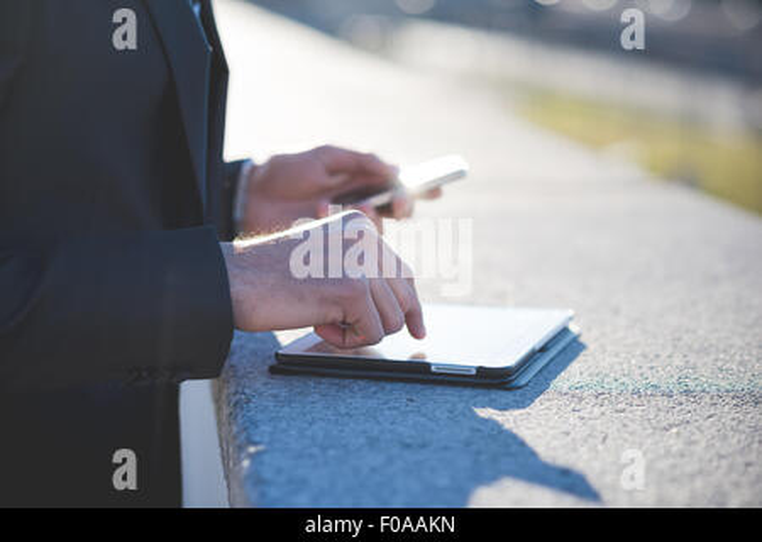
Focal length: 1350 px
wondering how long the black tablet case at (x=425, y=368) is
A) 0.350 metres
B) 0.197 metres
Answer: B) 0.197 metres
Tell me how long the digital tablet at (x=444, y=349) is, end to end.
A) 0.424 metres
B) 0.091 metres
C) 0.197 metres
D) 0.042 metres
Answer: C) 0.197 metres
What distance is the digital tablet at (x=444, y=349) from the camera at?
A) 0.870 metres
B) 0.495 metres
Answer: A) 0.870 metres
